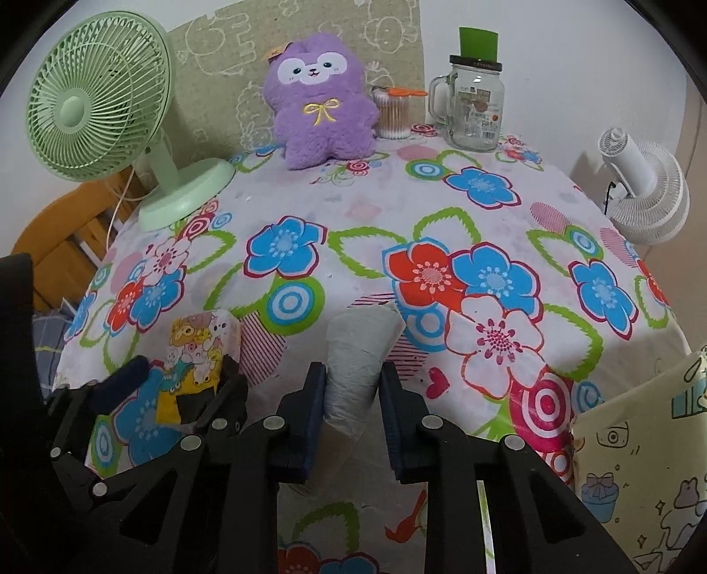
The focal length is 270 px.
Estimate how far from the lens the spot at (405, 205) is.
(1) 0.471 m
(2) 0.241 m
(2)
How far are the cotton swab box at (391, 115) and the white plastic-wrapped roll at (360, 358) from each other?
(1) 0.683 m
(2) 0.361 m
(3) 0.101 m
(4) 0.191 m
(2)
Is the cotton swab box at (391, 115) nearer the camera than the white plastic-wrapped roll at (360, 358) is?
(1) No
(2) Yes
(1)
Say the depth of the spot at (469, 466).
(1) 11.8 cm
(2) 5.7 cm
(2)
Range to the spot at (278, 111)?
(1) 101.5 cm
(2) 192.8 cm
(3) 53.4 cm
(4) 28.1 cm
(4)
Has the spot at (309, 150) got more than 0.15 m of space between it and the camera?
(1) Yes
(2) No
(1)
